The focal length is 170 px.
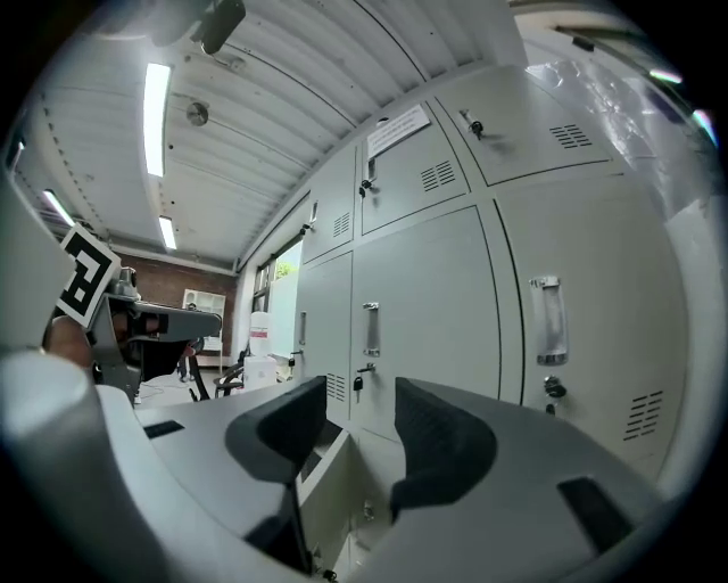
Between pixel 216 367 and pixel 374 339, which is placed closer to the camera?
pixel 374 339

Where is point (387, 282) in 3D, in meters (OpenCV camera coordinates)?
(0.052, -0.023, 0.338)

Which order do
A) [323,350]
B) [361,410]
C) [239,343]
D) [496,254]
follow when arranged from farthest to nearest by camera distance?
1. [239,343]
2. [323,350]
3. [361,410]
4. [496,254]

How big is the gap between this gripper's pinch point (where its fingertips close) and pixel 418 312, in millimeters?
208

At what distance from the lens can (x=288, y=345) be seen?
2.25 meters

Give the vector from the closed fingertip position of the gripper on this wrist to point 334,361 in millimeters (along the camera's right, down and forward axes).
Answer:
(-57, 113, 300)

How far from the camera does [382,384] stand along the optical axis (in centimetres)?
30.4

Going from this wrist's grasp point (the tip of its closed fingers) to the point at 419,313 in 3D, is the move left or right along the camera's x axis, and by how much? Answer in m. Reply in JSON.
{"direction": "right", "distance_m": 0.106}

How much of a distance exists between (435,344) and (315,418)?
0.23 metres

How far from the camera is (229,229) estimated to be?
2.49 metres

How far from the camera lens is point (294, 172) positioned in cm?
164.0

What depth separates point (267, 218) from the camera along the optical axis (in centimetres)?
238.1

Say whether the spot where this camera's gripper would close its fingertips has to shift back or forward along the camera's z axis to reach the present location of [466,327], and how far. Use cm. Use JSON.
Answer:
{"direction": "forward", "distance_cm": 12.0}

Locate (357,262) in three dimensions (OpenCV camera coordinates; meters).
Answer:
(-0.008, -0.077, 0.407)

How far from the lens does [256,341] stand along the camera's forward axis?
1523 millimetres

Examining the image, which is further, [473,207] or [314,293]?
[314,293]

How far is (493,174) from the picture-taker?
217 mm

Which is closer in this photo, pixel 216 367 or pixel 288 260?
pixel 288 260

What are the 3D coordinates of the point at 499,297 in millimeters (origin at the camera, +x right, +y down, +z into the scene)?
(194, 5, 201)

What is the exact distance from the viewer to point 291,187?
6.077ft

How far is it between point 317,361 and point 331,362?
6.2 centimetres

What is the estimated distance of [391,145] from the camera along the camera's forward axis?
1.276 feet

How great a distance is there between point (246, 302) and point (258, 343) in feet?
7.64

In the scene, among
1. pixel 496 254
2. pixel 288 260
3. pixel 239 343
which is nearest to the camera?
pixel 496 254

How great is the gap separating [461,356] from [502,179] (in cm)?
30.0

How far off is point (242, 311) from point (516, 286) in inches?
161.87

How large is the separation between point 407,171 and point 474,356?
40.6 cm
